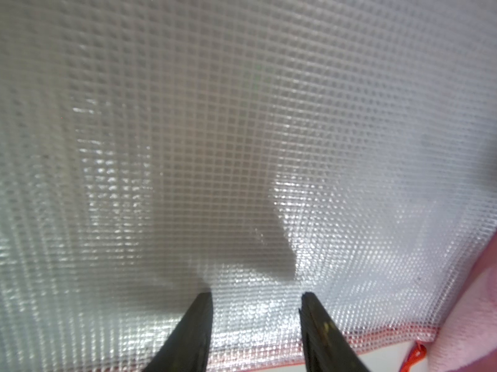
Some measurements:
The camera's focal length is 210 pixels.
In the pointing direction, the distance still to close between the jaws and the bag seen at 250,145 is 1.8cm.
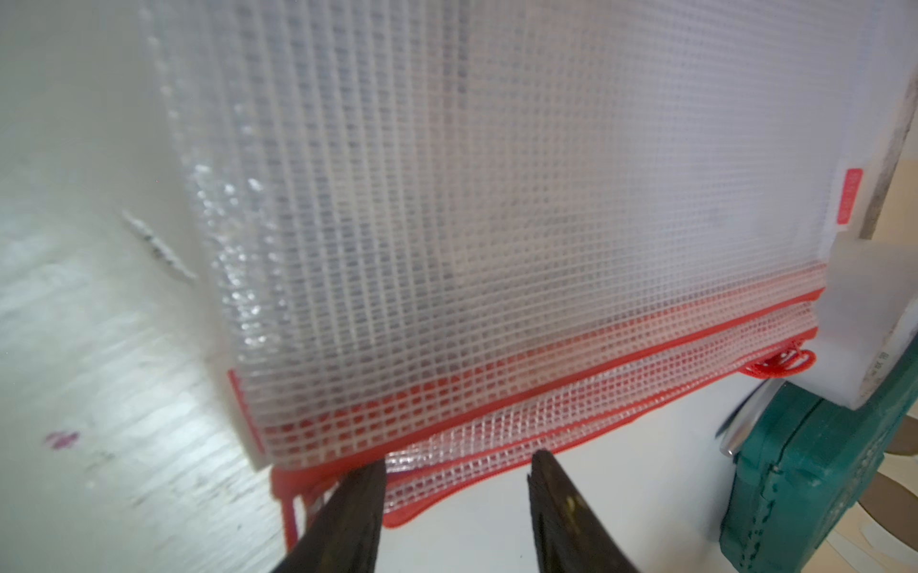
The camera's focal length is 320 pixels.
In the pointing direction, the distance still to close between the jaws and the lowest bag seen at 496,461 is 1.4cm.
